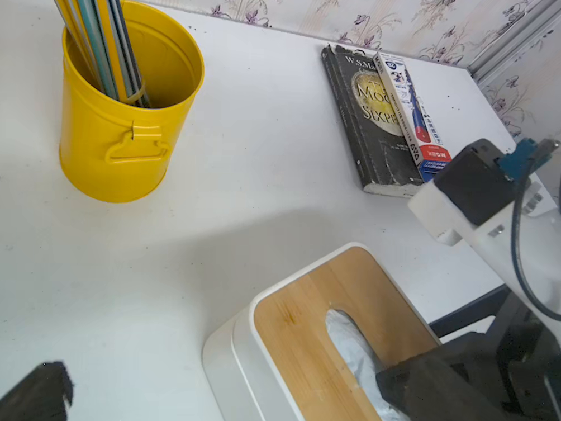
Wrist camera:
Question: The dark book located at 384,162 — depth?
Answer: about 45.0 cm

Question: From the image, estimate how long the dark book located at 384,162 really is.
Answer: about 22.2 cm

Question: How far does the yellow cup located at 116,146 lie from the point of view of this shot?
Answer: about 24.2 cm

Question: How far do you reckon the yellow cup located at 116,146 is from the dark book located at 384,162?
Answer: about 32.7 cm

